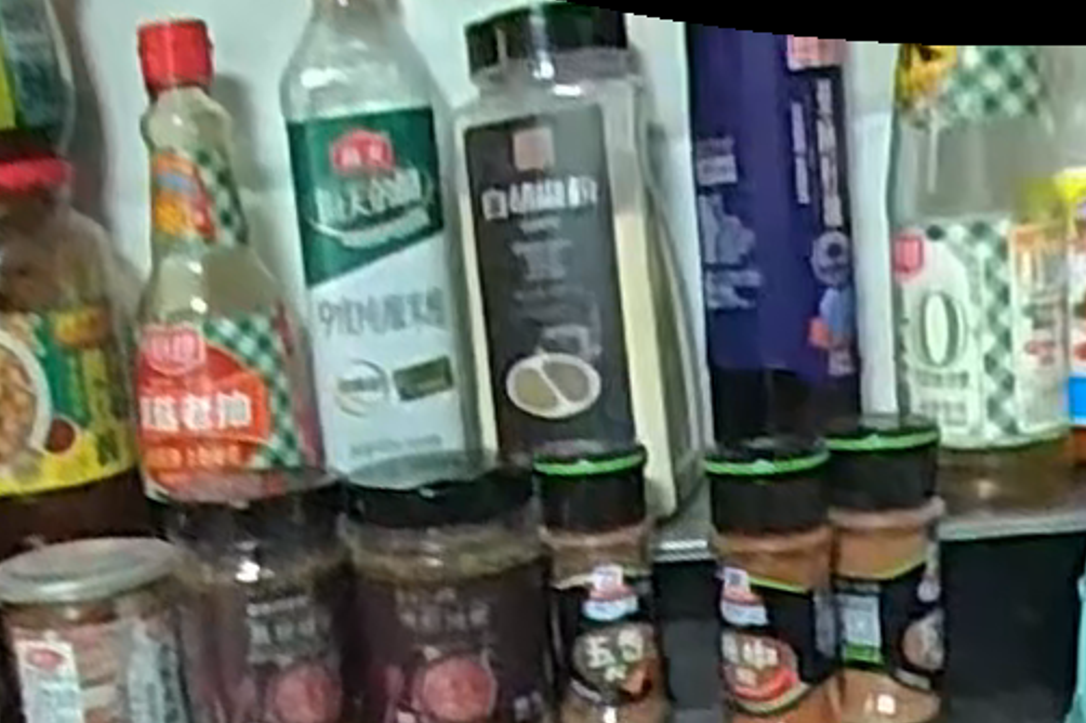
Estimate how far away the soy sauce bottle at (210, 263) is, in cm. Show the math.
Endpoints: (179, 17), (238, 479)
True span ≈ 18.9 cm
Span in the image = √((238 − 179)² + (479 − 17)²) = 466 px
Focal length ≈ 1570 px
Distance from the camera = focal length × true span / span in the image = 1570 × 18.9 / 466 = 63.7 cm
